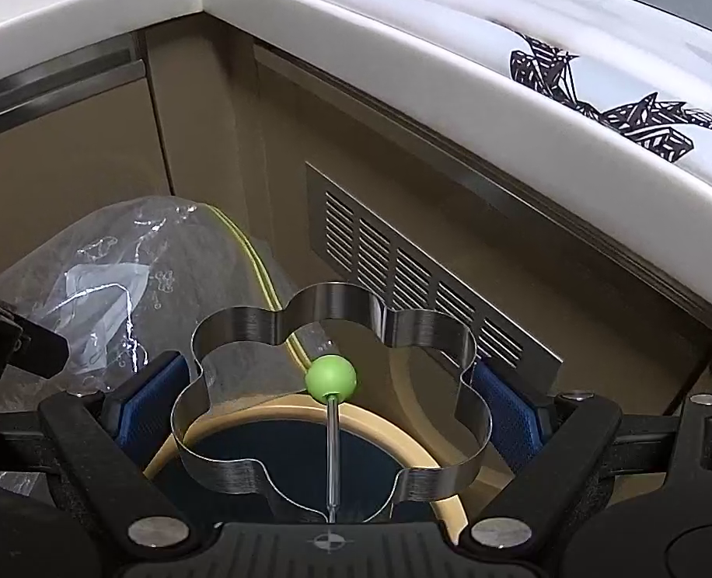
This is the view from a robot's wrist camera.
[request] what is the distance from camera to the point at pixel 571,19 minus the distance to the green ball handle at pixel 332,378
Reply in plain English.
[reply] The point at pixel 571,19 sits 102 mm further back.
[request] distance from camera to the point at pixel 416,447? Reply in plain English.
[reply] 470 mm, roughly.
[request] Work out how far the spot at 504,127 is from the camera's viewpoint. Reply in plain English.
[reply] Estimated at 223 mm.
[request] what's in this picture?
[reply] a gripper with blue pads holds a flower-shaped metal ring with a green ball on a rod, above a round tan-rimmed object next to a clear plastic bag, with brown cabinets and a white counter behind.
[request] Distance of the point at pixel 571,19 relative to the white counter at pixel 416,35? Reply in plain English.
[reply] Best guess: 76 mm.
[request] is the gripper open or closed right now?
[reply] partly open, gripping something
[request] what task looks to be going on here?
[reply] moving a flower-shaped metal ring
